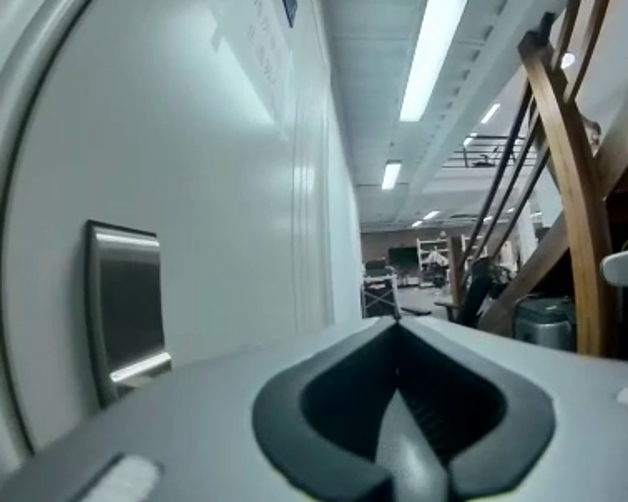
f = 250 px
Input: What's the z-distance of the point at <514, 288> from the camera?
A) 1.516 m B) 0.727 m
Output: A
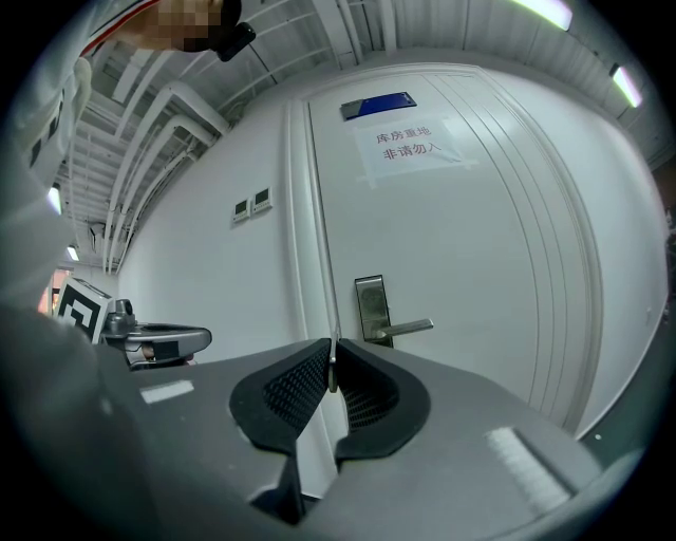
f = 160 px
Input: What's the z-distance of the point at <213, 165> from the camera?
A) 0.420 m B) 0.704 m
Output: B
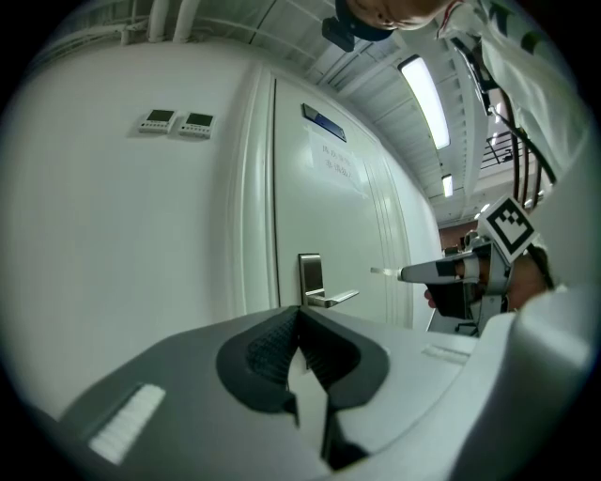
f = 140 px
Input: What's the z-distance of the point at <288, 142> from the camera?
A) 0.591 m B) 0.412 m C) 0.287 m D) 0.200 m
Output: B
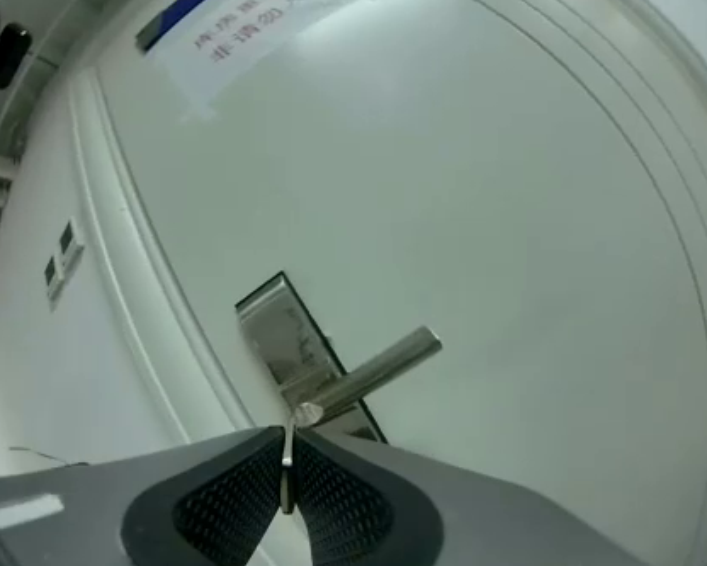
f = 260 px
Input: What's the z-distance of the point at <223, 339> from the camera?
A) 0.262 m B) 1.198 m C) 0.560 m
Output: A
